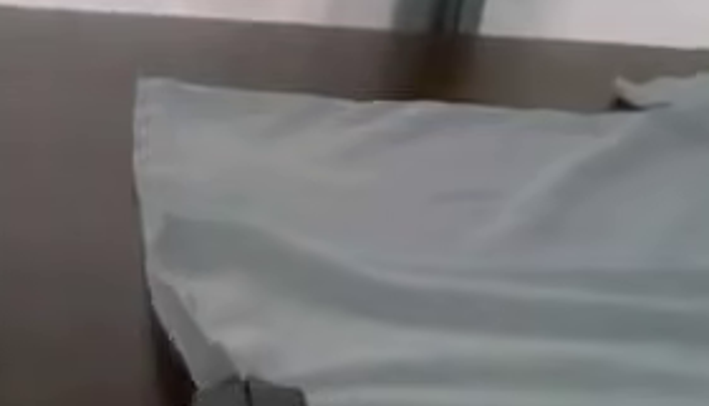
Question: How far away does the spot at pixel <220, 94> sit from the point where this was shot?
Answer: ~48.9 cm

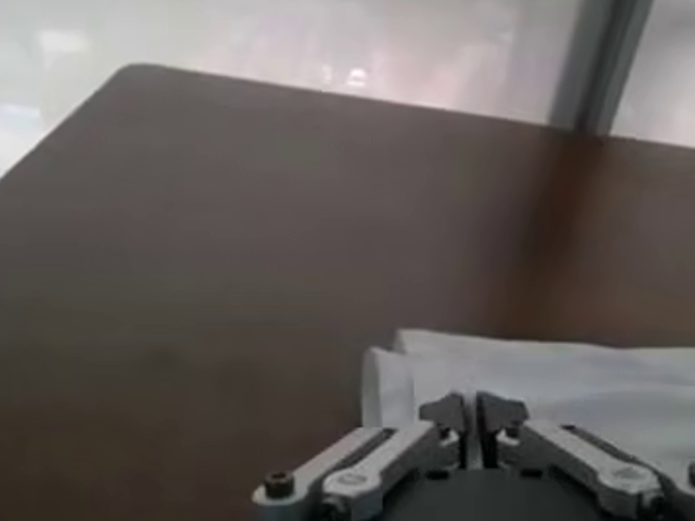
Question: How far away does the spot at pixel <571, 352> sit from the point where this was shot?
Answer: ~34.4 cm

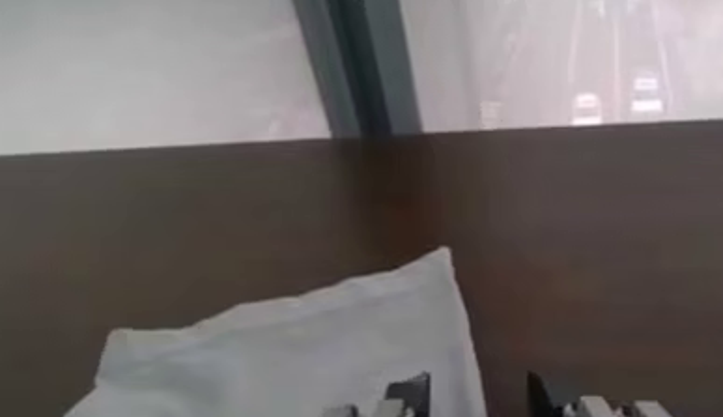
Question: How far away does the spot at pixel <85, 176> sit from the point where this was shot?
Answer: ~53.6 cm

